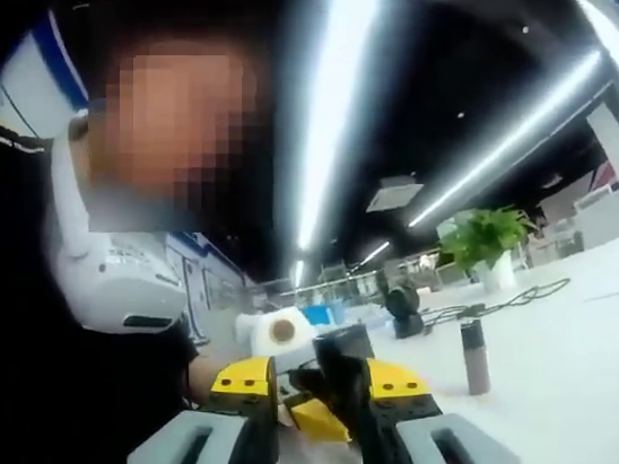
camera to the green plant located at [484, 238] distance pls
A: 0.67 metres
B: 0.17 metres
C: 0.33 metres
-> A
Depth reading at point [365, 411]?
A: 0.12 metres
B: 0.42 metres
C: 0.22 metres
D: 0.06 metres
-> D
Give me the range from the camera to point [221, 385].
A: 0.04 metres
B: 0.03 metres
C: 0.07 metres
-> C
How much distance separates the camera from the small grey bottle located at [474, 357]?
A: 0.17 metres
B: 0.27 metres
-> A
